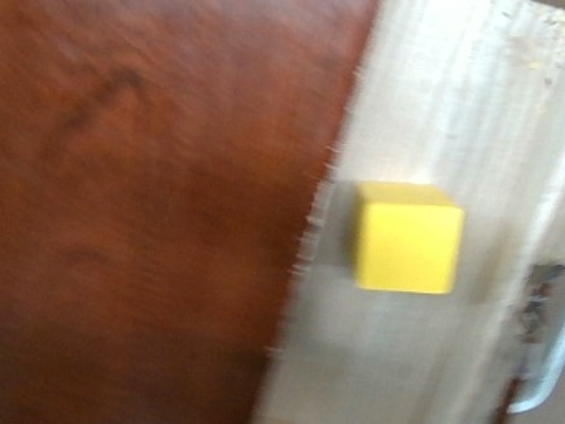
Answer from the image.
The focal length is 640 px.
1. Camera-to-surface at (294, 280) range?
Options: 1.032 m | 1.879 m | 0.312 m | 0.567 m
0.312 m
2. Verify: the surface at (433, 81) has smaller depth from the camera than the surface at (48, 24).
Options: No | Yes
No
3. Am I right that the surface at (526, 88) is closer to the camera than the surface at (48, 0), or not?
Options: Yes | No
No
4. When you look at this picture and think about how far things are from the camera, which would you say is nearer, the surface at (171, 78) or the surface at (327, 317)?
Options: the surface at (171, 78) | the surface at (327, 317)
the surface at (171, 78)
